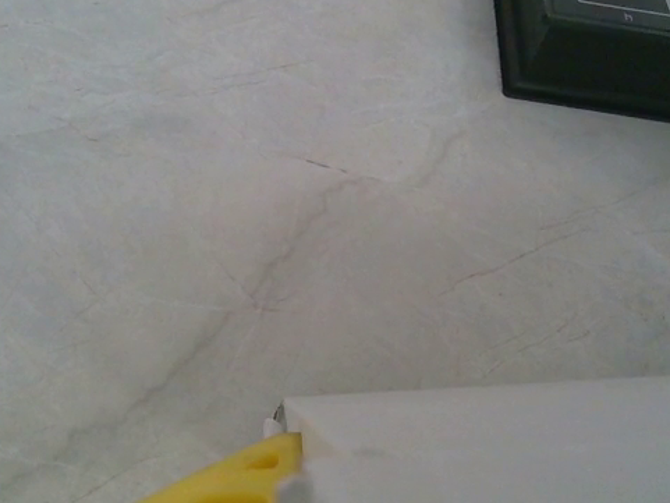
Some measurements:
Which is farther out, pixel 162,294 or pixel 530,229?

Pixel 530,229

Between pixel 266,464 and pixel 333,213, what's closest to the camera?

Pixel 266,464

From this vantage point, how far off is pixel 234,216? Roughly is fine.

21 cm

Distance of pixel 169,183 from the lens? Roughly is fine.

21 cm

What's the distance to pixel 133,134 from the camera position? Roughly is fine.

22 cm

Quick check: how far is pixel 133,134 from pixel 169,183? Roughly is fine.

3 cm

